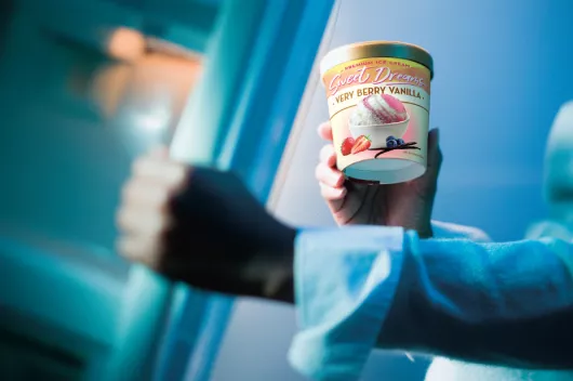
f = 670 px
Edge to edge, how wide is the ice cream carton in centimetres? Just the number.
7.6

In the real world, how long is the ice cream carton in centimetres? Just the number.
10.8

